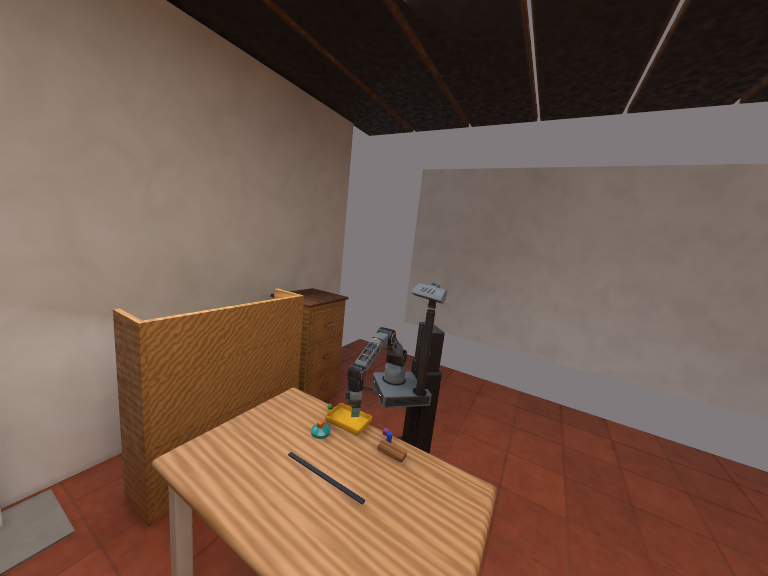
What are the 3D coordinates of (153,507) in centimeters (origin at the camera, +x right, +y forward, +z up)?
(-135.4, 168.2, -128.9)

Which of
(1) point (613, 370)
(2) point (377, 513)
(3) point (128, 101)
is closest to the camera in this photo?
(2) point (377, 513)

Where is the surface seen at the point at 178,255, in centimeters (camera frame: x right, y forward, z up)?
(-161.6, 225.3, 25.6)

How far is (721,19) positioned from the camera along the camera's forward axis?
1619mm

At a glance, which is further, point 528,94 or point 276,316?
point 528,94

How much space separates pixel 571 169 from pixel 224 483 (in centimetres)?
561.5

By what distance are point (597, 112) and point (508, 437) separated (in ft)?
10.841

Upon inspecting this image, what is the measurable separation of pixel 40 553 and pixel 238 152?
281.7cm

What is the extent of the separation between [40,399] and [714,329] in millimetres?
6963

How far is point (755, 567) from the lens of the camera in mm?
1833

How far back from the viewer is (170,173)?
2.109 metres

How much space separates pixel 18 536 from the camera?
5.088ft

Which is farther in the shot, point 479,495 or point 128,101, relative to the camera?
point 128,101

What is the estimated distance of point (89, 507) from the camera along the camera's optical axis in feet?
5.751

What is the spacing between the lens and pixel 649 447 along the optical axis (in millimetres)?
2919

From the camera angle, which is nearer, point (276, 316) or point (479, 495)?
point (479, 495)

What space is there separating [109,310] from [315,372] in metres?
1.643

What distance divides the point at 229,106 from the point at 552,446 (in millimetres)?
4228

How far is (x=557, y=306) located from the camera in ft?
15.815

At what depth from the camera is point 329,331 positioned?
2929mm

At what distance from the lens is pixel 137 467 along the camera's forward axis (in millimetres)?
1671

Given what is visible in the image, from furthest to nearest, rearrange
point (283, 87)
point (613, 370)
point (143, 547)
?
point (613, 370)
point (283, 87)
point (143, 547)

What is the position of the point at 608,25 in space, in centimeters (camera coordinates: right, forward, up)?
(136.8, 174.6, 160.0)
